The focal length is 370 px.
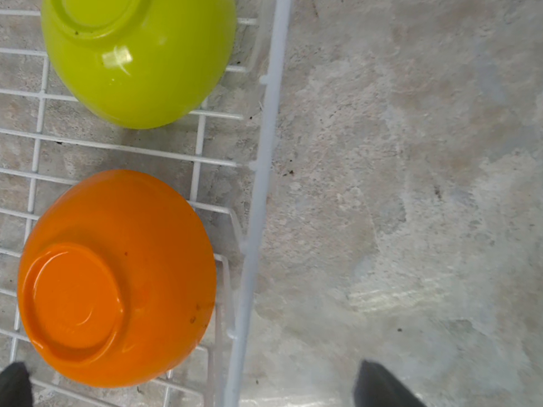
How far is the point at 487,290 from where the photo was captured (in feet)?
0.758

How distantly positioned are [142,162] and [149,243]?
0.082 metres

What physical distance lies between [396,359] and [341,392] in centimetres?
3.6

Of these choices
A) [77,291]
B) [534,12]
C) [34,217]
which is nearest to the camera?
[77,291]

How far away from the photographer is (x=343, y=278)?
236 millimetres

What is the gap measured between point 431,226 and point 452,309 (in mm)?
43

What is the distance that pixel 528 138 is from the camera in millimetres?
224

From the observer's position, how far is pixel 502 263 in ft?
0.753

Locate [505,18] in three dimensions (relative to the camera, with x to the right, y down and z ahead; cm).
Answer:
(11.9, -9.3, 22.1)

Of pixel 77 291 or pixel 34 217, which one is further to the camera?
pixel 34 217

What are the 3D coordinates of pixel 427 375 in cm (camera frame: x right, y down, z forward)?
(8.1, 8.7, 23.6)

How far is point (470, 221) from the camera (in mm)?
229

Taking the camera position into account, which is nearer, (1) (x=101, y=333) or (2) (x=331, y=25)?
(1) (x=101, y=333)

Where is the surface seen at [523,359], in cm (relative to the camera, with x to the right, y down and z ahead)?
(12.5, 7.4, 23.2)

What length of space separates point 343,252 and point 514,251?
8.4cm

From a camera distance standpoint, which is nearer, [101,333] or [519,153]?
[101,333]

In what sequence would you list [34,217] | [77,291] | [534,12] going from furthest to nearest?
1. [34,217]
2. [534,12]
3. [77,291]

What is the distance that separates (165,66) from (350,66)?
11.2cm

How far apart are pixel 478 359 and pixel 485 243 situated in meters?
0.058

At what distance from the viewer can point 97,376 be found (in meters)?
0.174

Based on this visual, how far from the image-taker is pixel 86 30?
15.2cm

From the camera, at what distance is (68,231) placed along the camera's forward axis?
16.8 cm

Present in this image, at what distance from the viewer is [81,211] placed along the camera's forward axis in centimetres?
17.4
